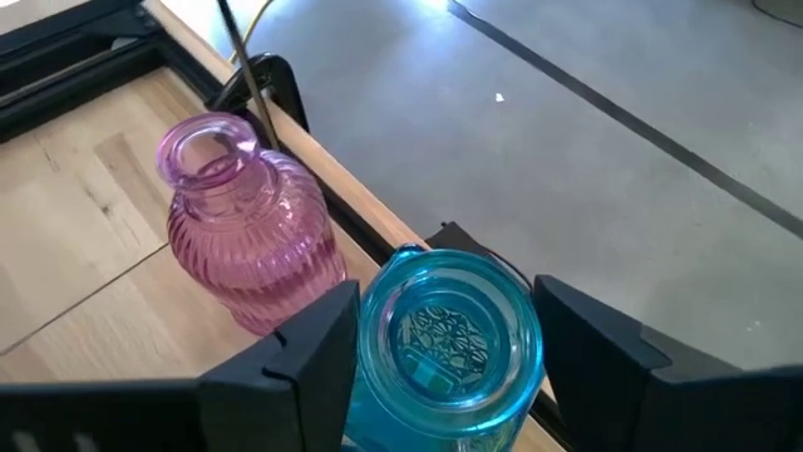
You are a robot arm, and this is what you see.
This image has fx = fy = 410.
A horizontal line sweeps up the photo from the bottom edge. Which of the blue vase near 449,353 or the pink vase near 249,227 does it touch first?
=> The blue vase
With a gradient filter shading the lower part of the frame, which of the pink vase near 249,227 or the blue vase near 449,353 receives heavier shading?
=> The blue vase
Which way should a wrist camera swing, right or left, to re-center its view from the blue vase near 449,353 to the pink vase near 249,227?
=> Left
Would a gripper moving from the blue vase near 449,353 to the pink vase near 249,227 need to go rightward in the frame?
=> No
